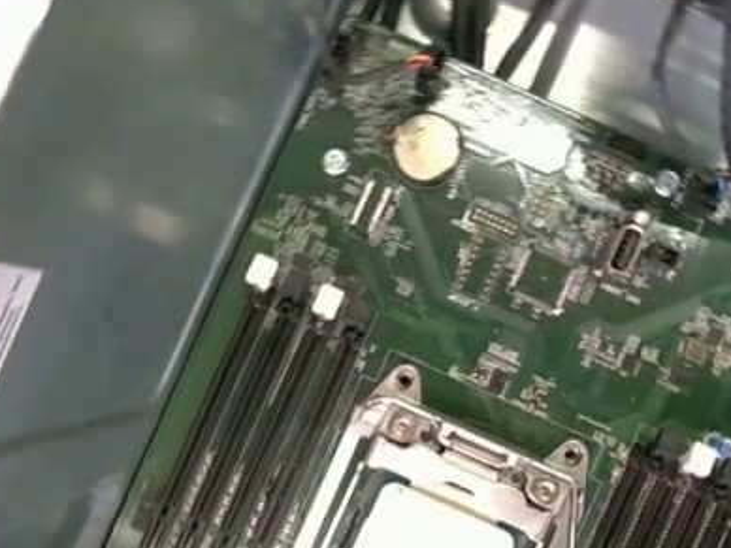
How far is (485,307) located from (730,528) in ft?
0.32

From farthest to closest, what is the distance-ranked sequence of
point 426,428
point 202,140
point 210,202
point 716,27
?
point 716,27
point 426,428
point 210,202
point 202,140

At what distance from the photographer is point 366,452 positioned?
8.61 inches

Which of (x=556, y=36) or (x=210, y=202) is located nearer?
(x=210, y=202)

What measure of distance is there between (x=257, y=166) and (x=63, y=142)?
109mm

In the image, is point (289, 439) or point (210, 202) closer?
point (210, 202)

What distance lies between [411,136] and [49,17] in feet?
0.49

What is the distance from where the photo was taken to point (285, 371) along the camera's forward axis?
0.22 meters

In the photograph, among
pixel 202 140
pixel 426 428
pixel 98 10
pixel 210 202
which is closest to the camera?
pixel 98 10

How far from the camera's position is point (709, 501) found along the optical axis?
0.692ft

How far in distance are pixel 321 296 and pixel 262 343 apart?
0.03m

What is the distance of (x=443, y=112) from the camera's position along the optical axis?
232 millimetres

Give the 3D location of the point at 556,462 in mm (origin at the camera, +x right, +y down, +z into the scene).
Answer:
(58, 57, 219)

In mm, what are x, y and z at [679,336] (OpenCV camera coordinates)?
(96, 19, 223)

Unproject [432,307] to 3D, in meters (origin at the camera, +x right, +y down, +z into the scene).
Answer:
(0.020, 0.011, 0.227)

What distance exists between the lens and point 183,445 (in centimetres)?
22.5

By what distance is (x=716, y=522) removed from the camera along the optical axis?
8.28 inches

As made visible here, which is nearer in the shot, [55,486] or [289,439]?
[55,486]

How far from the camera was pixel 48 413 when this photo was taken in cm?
15.3

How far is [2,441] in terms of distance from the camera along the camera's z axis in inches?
5.46

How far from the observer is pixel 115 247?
0.15m

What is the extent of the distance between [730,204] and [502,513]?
0.12m
